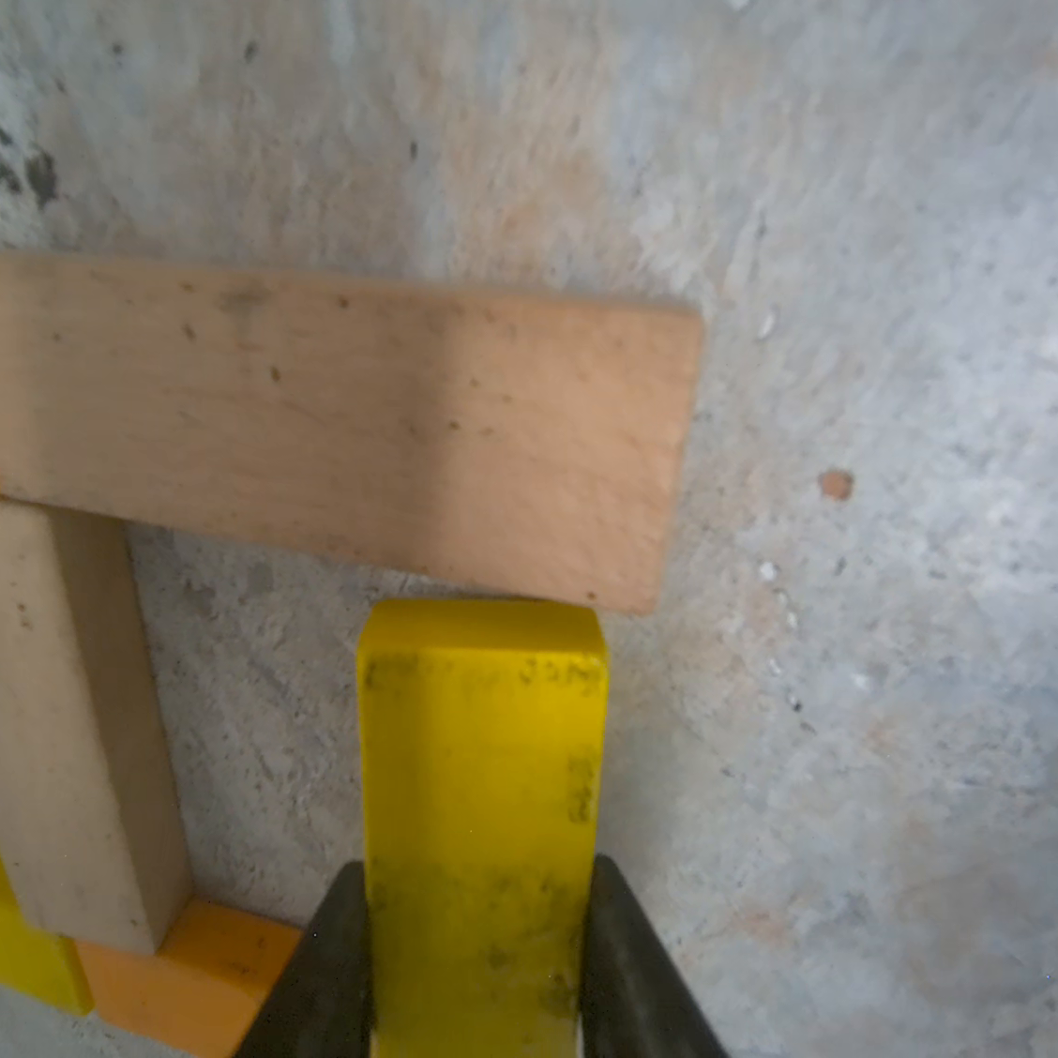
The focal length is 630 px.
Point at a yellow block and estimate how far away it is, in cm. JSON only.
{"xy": [479, 676], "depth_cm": 7.2}
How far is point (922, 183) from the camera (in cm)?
6.0
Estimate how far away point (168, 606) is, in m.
0.11
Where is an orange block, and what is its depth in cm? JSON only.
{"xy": [185, 997], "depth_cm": 12.3}
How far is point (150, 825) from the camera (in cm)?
11.5
